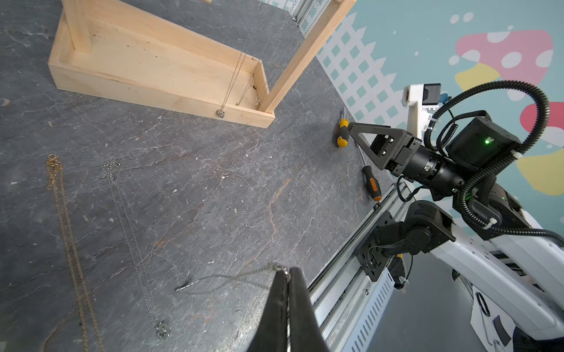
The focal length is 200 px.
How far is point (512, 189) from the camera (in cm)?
52.5
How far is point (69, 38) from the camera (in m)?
0.255
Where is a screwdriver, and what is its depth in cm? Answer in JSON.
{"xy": [373, 186], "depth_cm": 52.6}
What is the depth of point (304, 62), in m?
0.309
